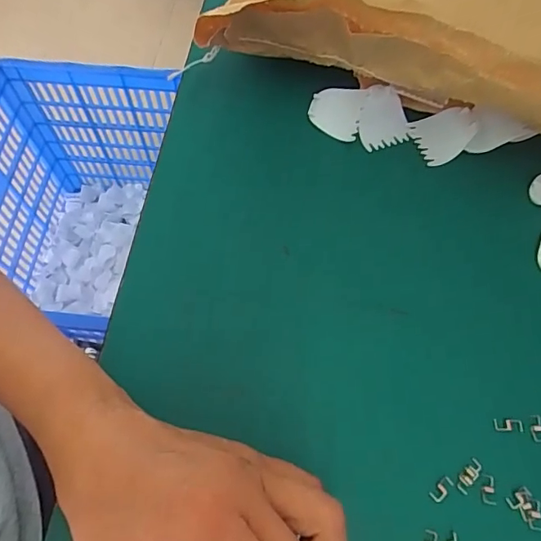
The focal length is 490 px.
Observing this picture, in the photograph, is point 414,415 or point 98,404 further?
point 414,415

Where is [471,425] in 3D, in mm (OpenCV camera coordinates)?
(113, 86, 285)

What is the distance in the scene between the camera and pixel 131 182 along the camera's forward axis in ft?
3.61

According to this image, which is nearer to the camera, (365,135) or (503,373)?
(503,373)

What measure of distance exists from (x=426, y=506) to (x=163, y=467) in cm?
14.4

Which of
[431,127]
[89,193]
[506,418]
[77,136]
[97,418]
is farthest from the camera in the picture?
[89,193]

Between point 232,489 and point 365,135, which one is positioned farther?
point 365,135

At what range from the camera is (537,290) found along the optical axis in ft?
1.05

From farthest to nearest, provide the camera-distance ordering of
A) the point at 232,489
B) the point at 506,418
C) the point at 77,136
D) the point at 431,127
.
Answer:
1. the point at 77,136
2. the point at 431,127
3. the point at 506,418
4. the point at 232,489

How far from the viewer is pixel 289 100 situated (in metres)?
0.37

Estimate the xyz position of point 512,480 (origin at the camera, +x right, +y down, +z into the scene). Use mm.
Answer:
(129, 111, 274)

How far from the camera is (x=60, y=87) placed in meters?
0.84

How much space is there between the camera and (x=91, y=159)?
3.420 ft

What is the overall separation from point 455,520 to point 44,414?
212 mm

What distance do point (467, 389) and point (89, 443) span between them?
0.21 m

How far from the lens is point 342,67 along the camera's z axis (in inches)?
13.77

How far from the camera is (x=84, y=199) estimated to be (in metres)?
1.12

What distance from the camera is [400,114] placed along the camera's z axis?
361 mm

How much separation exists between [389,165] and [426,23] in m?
0.10

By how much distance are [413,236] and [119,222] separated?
0.85 metres

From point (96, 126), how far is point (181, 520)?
35.18 inches

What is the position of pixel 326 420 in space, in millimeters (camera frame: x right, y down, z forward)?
(32, 86, 292)

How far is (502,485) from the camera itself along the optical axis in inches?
10.75
